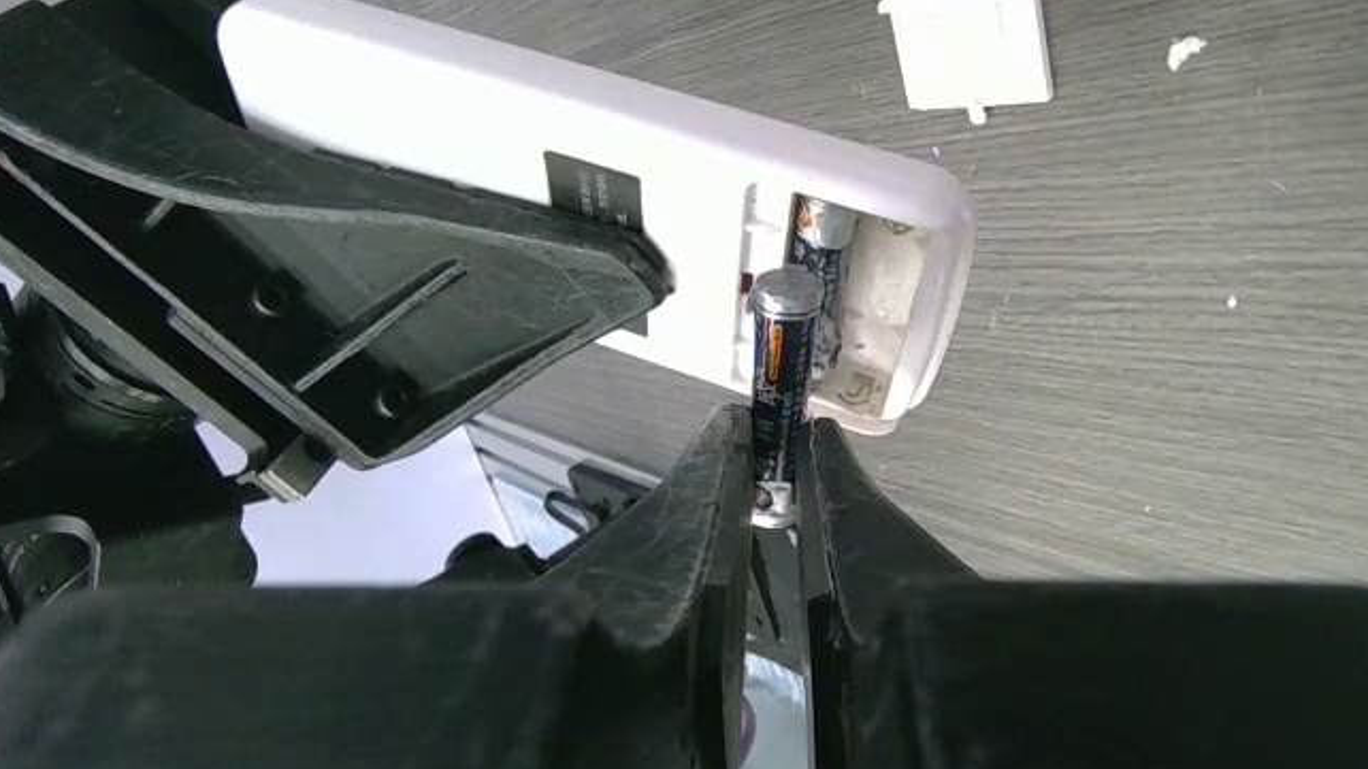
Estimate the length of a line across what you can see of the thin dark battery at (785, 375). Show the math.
Physical size ~ 3.3 cm
Endpoints: (785, 269), (785, 480)
Size in the image = 480 - 269 = 211 px
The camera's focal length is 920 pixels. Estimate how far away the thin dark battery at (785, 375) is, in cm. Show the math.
Distance = focal length * physical size / size in the image = 920 * 3.3 / 211 = 14.4 cm
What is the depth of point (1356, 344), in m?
0.210
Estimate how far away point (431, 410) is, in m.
0.185
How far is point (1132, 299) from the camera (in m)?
0.250
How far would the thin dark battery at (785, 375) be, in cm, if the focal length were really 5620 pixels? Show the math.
Distance = focal length * physical size / size in the image = 5620 * 3.3 / 211 = 87.9 cm
